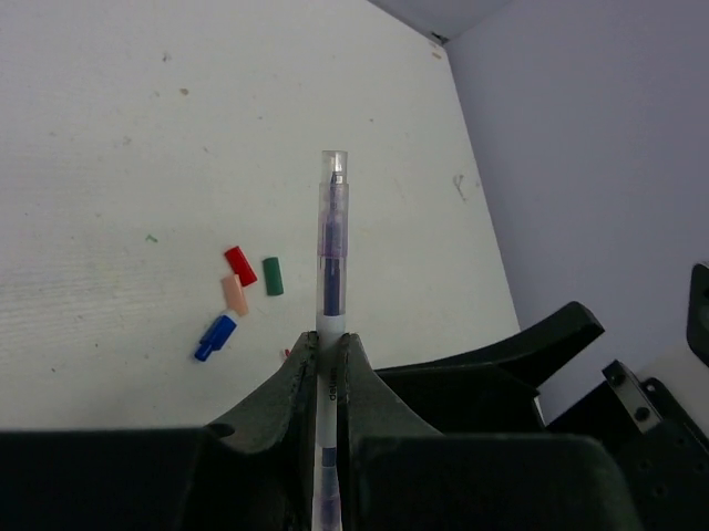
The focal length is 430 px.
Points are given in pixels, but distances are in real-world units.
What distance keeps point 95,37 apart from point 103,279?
0.551 ft

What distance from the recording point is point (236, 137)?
360mm

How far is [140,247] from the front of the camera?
0.917 feet

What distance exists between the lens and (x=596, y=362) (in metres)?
0.69

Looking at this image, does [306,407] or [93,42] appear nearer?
[306,407]

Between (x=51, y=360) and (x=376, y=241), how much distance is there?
0.32 metres

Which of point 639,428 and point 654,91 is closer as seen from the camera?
point 639,428

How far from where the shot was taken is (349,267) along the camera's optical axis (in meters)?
0.43

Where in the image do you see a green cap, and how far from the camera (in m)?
(274, 276), 0.348 m

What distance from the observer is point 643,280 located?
649 mm

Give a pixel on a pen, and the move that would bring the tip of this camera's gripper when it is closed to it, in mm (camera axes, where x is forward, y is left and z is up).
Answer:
[330, 254], offset (-6, 2, 29)

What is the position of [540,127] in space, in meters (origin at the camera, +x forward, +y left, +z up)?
(0.724, -0.301, 0.238)

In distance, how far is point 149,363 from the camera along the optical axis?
267 millimetres

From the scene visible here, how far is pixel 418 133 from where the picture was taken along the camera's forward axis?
608 millimetres

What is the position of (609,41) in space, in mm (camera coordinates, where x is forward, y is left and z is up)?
(652, -380, 348)

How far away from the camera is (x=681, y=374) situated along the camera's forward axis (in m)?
0.17

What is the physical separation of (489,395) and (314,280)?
0.22 m

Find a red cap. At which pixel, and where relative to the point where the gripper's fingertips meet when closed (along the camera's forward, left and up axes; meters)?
(240, 267), offset (0.179, 0.083, 0.026)

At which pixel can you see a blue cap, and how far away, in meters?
[216, 337], 0.293 meters

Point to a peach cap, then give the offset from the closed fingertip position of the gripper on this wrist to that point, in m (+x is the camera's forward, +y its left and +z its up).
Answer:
(234,294), offset (0.169, 0.085, 0.005)

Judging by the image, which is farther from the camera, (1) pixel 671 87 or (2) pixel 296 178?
(1) pixel 671 87

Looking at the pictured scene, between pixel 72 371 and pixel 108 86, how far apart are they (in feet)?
0.61
